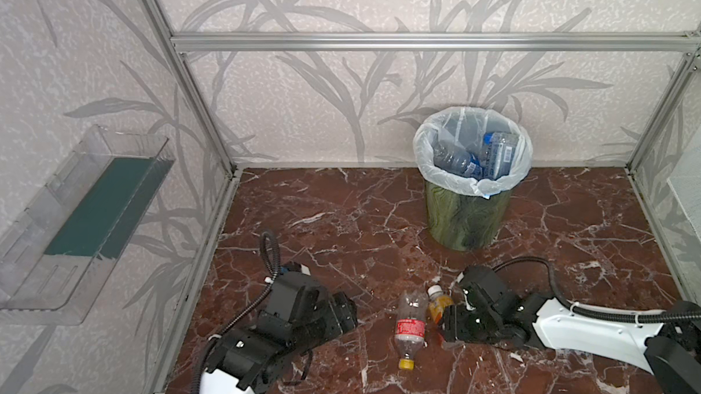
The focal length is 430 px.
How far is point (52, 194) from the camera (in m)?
0.673
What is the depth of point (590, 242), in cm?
107.7
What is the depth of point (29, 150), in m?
0.637
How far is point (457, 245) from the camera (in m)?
1.034
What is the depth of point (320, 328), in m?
0.679
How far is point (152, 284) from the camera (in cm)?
93.3
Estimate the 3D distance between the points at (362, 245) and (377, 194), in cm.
17.4
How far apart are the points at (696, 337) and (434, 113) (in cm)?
65.7
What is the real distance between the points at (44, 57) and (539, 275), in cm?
102.1
